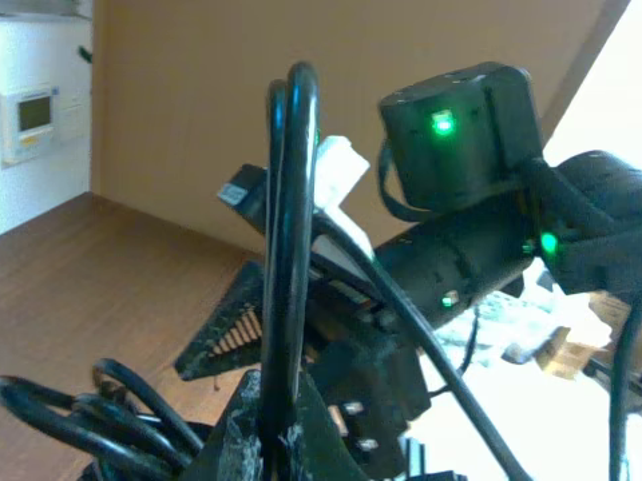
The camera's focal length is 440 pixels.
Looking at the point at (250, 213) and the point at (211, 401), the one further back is the point at (211, 401).
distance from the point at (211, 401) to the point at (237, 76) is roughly 22.7 in
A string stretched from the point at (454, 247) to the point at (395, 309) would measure 2.6 in.
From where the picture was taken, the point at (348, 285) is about 8.2 in away.
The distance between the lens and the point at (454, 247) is 9.5 in.
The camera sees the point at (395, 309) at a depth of 7.7 in.
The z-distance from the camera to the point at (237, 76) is 31.8 in.
